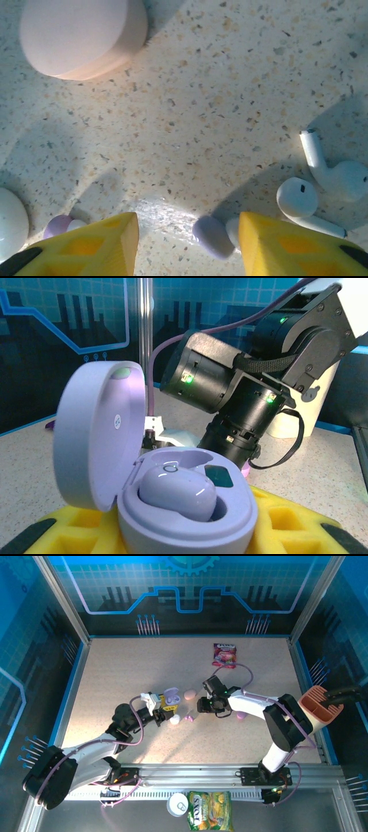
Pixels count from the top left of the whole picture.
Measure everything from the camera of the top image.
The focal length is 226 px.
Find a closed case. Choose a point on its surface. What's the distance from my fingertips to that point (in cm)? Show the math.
Where the fingertips would meet: at (188, 224), depth ≈ 9.3 cm
Closed case: at (80, 35), depth ≈ 9.4 cm
Ahead = object depth − fingertip depth = 9.4 − 9.3 = 0.1 cm
Right of the fingertips ≈ -4.6 cm
Down from the fingertips ≈ -7.9 cm
Total distance = √(ahead² + right² + down²) = √(0.1² + (-4.6)² + (-7.9)²) = 9.1 cm
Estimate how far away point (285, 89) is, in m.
0.10
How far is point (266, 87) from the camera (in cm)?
9.9
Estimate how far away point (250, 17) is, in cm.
9.7
